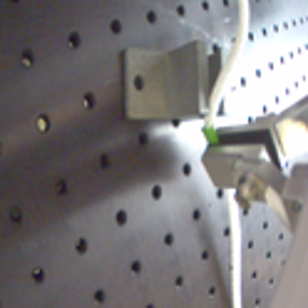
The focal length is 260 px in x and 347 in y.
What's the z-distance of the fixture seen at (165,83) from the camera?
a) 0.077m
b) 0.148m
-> b)
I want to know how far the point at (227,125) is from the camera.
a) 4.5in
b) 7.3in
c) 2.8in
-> b)
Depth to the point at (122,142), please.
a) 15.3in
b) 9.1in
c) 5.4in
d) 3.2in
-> c)
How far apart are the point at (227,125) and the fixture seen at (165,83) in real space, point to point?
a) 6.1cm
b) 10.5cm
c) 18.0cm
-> a)
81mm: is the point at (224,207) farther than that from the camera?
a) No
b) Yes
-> b)
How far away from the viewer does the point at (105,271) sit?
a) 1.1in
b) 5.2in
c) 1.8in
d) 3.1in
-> b)
